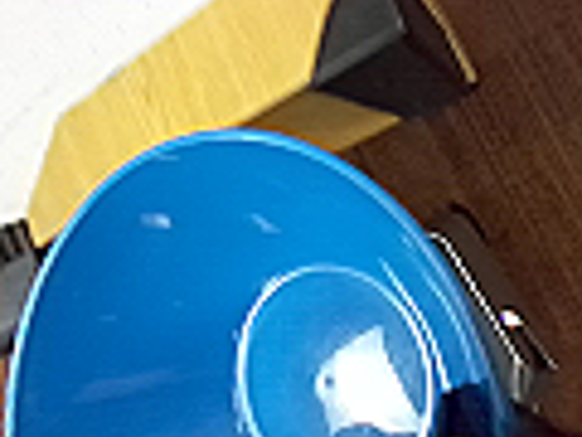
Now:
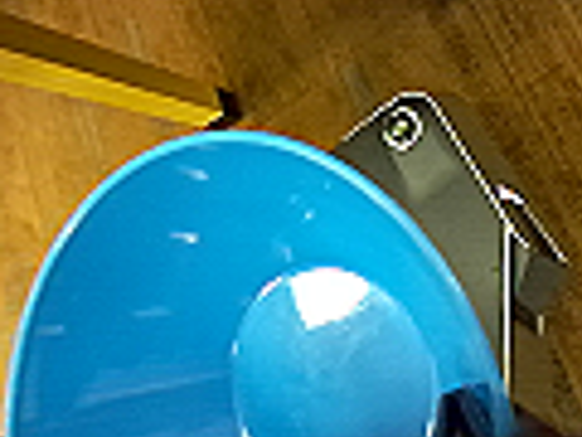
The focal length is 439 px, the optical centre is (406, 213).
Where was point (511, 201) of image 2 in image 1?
[514, 326]
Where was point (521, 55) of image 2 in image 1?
[508, 159]
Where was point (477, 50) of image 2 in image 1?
[468, 150]
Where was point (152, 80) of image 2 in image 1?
hidden
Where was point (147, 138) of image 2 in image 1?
hidden
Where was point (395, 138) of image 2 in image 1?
hidden
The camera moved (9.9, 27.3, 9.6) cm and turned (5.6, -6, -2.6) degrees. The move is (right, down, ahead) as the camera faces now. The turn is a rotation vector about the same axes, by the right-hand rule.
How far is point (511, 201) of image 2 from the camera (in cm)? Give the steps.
Same point in image 1: (514, 326)
Lens distortion: small
Without the rotation = (514, 326) rotated by (-5.6, 6, 2.6) degrees = (562, 384)
Disparity in y = 384 - 201 = 183 px
Pixels from centre = 384 - 213 = 171 px
Depth = (focal length × move down - pixels from centre × move ahead) / disparity = (439 × 27.3 - 171 × 9.6) / 183 = (11984.7 - 1641.6) / 183 = 10343.1 / 183 = 56.5 cm
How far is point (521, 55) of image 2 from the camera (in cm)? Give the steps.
Same point in image 1: (508, 159)
Lens distortion: small
Without the rotation = (508, 159) rotated by (-5.6, 6, 2.6) degrees = (558, 207)
Disparity in y = 207 - 55 = 152 px
Pixels from centre = 207 - 213 = -6 px
Depth = (focal length × move down - pixels from centre × move ahead) / disparity = (439 × 27.3 - (-6) × 9.6) / 152 = (11984.7 - (-57.6)) / 152 = 12042.3 / 152 = 79.2 cm
